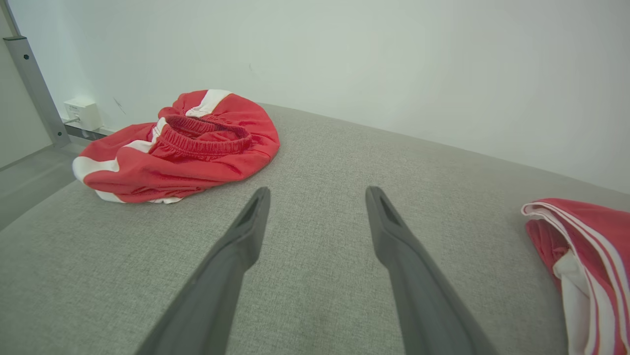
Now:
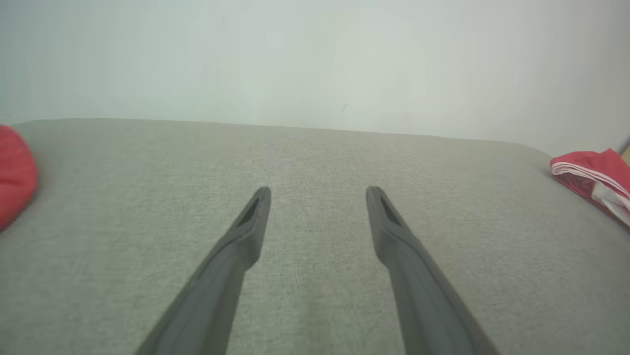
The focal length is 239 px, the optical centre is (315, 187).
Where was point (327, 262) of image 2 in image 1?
[476, 244]
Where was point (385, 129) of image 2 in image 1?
[513, 160]
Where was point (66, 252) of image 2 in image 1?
[305, 187]
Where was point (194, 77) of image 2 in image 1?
[351, 86]
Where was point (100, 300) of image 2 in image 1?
[331, 219]
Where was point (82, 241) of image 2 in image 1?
[313, 184]
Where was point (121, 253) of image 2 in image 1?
[337, 196]
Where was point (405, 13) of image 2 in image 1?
[566, 51]
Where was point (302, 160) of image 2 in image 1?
[448, 168]
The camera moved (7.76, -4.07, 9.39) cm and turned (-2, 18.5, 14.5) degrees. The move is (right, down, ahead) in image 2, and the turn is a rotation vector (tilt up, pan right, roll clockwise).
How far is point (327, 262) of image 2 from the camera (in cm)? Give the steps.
Match in image 1: (476, 244)
Lens distortion: small
Without the rotation = (476, 244) rotated by (2, -18.5, -14.5) degrees = (388, 201)
Disparity in x = 388 - 327 = 61 px
Pixels from centre = 388 - 315 = 73 px
Depth = (focal length * move right - pixels from centre * move ahead) / disparity = (239 * 7.76 - 73 * 9.39) / 61 = (1854.64 - 685.47) / 61 = 1169.17 / 61 = 19.2 cm
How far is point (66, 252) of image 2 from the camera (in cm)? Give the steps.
Match in image 1: (305, 187)
Lens distortion: too large to triangulate
Depth ≈ 15.6 cm
